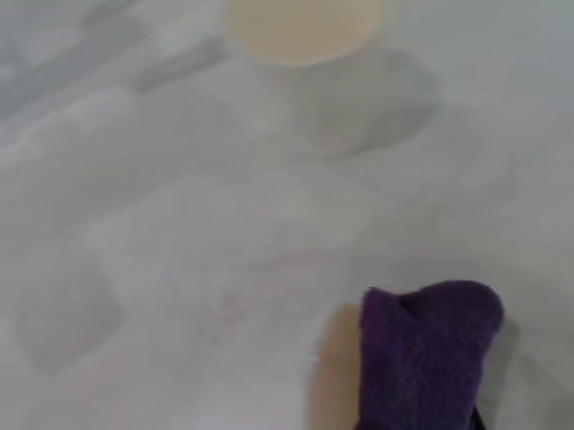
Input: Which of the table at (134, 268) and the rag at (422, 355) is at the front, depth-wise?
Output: The rag.
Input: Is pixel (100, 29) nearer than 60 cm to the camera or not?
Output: Yes.
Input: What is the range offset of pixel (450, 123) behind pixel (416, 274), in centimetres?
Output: 3.5 cm.
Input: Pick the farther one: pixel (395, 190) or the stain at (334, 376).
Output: Pixel (395, 190).
